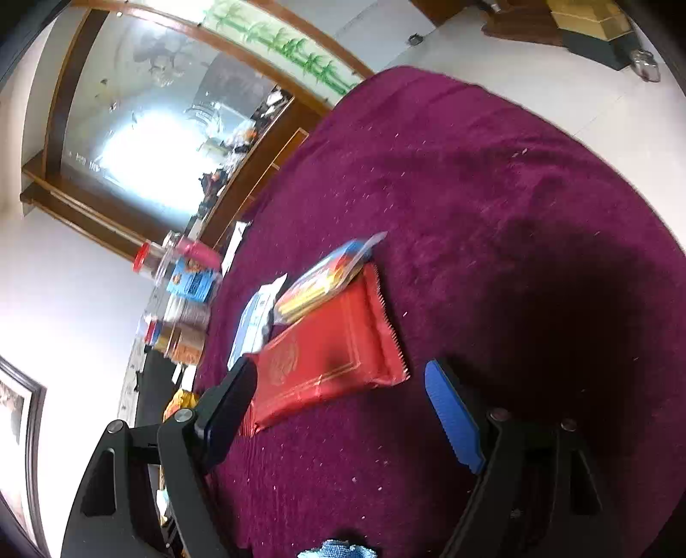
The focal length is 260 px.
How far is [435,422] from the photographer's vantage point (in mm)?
107

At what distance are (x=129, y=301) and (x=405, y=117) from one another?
1.99m

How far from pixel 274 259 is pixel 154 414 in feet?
4.57

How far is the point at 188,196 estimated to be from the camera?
1328 mm

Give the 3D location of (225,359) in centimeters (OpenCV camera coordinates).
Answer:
(-17.7, 10.8, 36.3)

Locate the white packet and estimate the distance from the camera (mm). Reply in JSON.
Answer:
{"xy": [253, 318], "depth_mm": 291}

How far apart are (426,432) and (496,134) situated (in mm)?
183

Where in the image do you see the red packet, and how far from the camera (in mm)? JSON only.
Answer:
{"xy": [330, 356], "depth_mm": 154}

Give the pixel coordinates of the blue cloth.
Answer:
(339,550)

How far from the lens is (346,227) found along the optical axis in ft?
0.81

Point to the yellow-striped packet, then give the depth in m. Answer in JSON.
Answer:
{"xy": [326, 283], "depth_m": 0.181}

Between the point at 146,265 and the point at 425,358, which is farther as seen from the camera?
the point at 146,265

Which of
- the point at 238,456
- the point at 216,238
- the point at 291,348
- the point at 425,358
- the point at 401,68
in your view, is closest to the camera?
the point at 425,358

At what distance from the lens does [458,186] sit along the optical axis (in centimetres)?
15.1

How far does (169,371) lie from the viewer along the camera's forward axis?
1.26 metres

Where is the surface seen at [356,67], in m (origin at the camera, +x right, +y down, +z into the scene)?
(0.060, -0.916, 0.805)

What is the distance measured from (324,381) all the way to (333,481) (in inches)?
2.64

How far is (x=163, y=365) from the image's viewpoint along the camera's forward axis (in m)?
1.26

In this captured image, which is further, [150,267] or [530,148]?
[150,267]

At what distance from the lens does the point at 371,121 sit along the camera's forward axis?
30.7 cm

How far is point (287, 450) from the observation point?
17.7cm
